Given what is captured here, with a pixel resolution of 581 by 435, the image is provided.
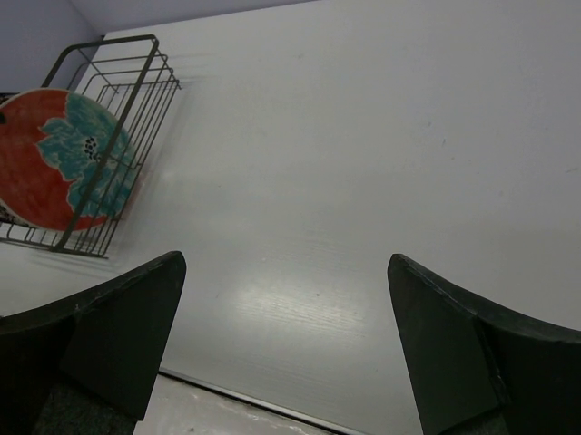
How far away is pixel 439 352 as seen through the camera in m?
0.095

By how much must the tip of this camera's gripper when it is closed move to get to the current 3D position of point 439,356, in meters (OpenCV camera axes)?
(0.044, 0.019, -0.055)

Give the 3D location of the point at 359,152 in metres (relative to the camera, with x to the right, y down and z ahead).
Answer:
(0.089, -0.090, 0.515)

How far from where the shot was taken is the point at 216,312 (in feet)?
1.607

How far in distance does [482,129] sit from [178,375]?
0.521 meters

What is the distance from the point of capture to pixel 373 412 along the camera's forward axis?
381mm

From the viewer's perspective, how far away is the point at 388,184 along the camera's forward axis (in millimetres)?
481

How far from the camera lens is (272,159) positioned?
0.562 meters

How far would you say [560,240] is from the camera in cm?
38.7

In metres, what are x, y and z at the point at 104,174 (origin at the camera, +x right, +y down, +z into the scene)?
(-0.317, -0.066, 0.578)

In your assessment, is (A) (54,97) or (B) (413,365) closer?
(B) (413,365)

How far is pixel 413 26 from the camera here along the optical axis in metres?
0.579

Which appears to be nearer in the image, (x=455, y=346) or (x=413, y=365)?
(x=455, y=346)

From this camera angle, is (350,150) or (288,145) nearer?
(350,150)

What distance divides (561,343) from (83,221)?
0.626 metres

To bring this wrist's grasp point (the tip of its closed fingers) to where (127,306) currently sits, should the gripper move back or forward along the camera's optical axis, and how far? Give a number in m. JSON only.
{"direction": "back", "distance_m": 0.047}

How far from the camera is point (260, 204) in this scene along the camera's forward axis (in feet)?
1.758

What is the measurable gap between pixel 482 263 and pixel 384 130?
0.227 metres

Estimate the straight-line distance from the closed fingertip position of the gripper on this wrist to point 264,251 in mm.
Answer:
357

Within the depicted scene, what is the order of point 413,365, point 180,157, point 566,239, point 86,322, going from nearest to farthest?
point 86,322 < point 413,365 < point 566,239 < point 180,157

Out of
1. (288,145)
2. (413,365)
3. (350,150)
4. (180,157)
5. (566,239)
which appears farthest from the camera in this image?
(180,157)

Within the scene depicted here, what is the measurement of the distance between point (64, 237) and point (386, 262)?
1.458 feet

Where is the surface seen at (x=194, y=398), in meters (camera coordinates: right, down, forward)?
(-0.132, 0.234, 0.449)

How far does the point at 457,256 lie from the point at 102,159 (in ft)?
1.687

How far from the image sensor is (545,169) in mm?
422

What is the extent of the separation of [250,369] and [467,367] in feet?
1.342

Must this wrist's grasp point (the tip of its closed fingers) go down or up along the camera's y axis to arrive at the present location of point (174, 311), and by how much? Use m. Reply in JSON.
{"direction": "down", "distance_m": 0.019}
